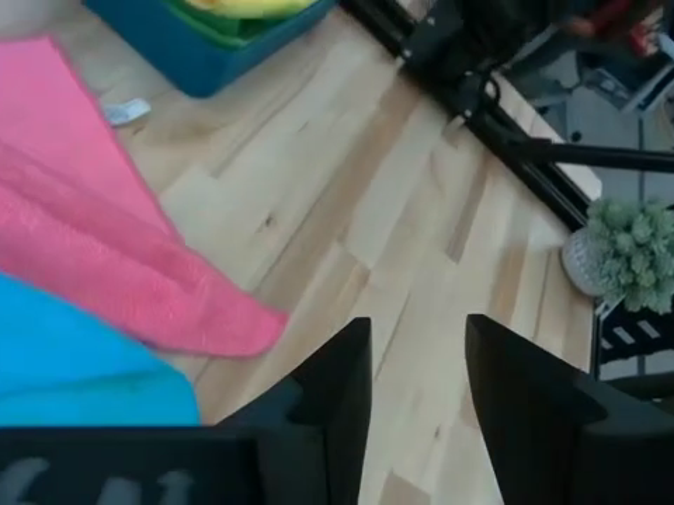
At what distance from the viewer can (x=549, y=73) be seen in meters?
2.492

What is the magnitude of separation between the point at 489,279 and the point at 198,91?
1.157 ft

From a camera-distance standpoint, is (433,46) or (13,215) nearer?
(13,215)

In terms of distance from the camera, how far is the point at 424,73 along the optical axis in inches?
22.71

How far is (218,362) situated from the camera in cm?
31.7

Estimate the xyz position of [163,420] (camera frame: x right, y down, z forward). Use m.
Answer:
(-0.103, 0.101, 0.279)

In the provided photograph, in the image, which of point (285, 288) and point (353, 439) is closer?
point (353, 439)

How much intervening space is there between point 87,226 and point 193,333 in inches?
3.64

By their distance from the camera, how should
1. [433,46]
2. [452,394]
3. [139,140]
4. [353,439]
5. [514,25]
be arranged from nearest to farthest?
[353,439], [139,140], [452,394], [514,25], [433,46]

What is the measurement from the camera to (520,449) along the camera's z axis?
0.239ft

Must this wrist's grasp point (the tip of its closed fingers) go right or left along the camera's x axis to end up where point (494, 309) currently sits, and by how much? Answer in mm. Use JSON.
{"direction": "right", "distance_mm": 156}

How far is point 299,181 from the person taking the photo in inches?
16.47

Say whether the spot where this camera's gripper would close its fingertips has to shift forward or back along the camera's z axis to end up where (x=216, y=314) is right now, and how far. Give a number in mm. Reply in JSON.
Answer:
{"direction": "forward", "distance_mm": 207}

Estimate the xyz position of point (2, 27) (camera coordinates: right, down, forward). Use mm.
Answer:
(-230, -155, 333)

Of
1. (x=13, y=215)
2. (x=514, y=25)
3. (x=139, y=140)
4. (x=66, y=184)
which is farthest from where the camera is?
(x=514, y=25)

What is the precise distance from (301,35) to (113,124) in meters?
0.243

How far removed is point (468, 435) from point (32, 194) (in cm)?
38.2

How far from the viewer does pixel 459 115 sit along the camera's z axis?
58.3cm

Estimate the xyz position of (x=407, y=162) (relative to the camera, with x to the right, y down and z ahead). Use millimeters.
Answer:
(81, -103, 512)

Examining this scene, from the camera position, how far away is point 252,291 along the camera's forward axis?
35.1 cm

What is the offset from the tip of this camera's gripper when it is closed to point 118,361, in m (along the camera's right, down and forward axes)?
(-0.144, 0.042, 0.163)

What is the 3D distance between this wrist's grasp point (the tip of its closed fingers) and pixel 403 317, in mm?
316

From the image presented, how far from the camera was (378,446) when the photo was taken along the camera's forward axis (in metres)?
0.354

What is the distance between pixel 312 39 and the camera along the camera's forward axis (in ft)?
1.660

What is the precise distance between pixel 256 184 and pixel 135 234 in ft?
0.372

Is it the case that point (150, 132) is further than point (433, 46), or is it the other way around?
point (433, 46)

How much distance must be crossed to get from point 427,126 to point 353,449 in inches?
20.91
